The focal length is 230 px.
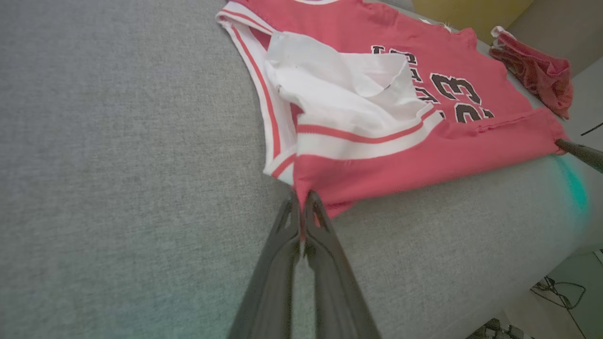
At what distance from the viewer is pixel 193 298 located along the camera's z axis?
0.327ft

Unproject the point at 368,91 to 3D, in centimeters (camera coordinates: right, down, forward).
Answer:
(4.7, -6.2, 16.0)

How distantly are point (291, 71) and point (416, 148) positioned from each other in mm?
104

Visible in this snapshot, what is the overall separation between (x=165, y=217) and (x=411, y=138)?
159 mm

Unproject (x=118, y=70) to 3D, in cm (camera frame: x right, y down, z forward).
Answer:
(-10.9, -6.5, 13.3)

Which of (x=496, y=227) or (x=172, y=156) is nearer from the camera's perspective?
(x=172, y=156)

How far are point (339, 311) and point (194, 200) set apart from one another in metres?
0.089

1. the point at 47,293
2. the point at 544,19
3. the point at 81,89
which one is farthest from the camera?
the point at 544,19

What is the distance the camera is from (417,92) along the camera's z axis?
22.0 centimetres

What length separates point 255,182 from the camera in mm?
130

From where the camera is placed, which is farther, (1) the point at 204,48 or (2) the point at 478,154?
(2) the point at 478,154

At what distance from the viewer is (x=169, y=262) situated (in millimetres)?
102

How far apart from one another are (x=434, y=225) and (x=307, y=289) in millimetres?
107

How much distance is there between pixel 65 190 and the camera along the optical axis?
0.098 m

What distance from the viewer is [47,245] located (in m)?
0.089

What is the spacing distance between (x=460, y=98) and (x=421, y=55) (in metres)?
0.068

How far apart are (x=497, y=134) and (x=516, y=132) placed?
0.049 meters

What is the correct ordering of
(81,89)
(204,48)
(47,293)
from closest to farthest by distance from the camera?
1. (47,293)
2. (81,89)
3. (204,48)

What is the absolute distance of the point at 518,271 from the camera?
186 millimetres

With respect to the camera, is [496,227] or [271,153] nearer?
[271,153]

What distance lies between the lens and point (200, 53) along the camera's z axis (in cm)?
15.9

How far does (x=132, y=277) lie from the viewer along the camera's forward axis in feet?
0.312

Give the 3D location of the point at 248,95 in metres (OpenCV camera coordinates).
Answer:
(-0.035, -0.056, 0.155)
